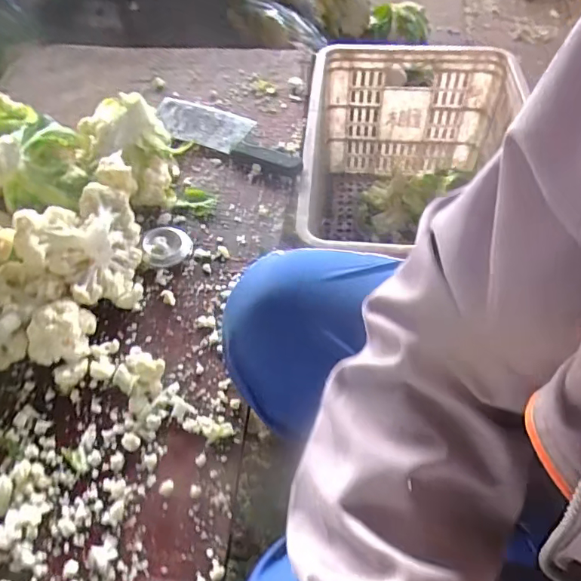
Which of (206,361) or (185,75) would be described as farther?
(185,75)

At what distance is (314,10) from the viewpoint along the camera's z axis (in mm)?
1632

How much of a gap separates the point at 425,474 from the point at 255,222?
46.7 centimetres

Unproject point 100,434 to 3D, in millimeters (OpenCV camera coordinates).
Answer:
(-185, 141, 484)

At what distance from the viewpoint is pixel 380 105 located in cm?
108.8

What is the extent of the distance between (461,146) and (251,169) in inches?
24.35

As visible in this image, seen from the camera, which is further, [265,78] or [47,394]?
[265,78]

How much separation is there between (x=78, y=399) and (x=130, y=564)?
0.172 metres

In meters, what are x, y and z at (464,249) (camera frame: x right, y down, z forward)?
(0.091, -0.021, 0.259)

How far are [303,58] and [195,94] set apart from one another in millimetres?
235

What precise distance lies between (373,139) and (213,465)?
2.939ft

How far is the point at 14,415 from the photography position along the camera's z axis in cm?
49.9

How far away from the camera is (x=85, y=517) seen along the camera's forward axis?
437mm

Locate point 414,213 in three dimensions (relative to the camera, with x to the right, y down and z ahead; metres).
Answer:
(0.251, -0.155, 1.006)

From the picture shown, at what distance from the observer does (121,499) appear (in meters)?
0.445

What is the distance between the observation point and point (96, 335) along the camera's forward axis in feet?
1.829

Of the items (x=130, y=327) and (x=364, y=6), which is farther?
(x=364, y=6)

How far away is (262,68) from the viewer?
0.974 m

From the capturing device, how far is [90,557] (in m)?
0.418

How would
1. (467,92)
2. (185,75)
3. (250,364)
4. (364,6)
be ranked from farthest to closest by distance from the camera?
(364,6)
(467,92)
(185,75)
(250,364)

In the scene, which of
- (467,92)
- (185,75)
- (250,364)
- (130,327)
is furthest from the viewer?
(467,92)

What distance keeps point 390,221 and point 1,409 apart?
758 mm

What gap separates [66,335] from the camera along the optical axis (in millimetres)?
513
